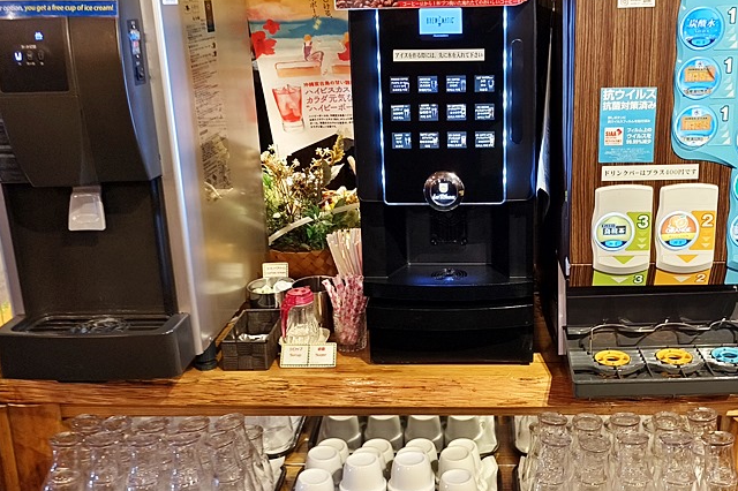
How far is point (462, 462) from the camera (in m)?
1.530
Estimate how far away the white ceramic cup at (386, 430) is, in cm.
168.6
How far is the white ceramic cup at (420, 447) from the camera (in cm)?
156.9
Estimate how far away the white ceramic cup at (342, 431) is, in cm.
170.7
